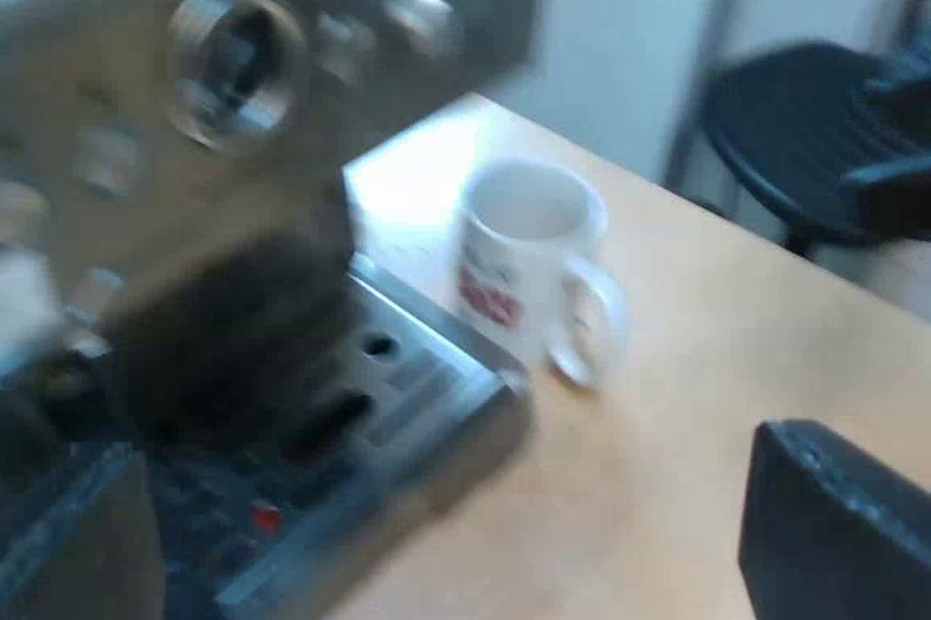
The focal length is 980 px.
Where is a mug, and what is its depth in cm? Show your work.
Position in the image: (536, 293)
Opposite edges: (541, 162), (541, 360)
Span in pixels = 360 - 162 = 198 px
Physical span ≈ 11.6 cm
Distance = focal length * physical span / span in pixels = 980 * 11.6 / 198 = 57.4 cm
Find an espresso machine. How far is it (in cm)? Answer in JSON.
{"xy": [177, 413], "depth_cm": 46.7}
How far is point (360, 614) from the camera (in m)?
0.458
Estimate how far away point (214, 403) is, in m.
0.474
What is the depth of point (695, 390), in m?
0.576
